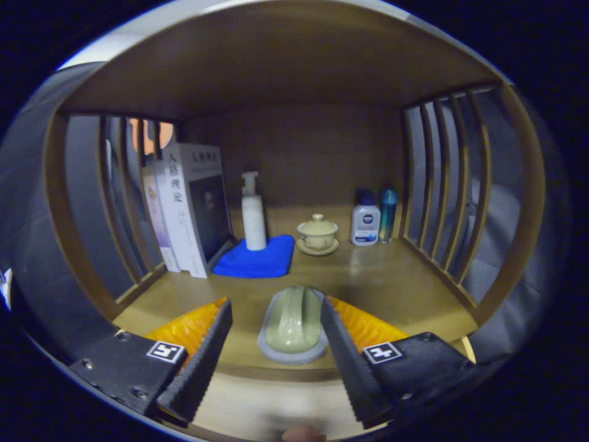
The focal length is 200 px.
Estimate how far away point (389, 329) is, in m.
0.09
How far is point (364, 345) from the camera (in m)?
0.07
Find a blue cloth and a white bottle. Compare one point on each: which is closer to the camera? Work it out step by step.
Blue cloth: pixel (243, 263), depth ≈ 35.2 cm
White bottle: pixel (364, 235), depth ≈ 41.6 cm
Compare the depths: 35.2 < 41.6
Closer to the camera: blue cloth
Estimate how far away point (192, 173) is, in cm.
30.0
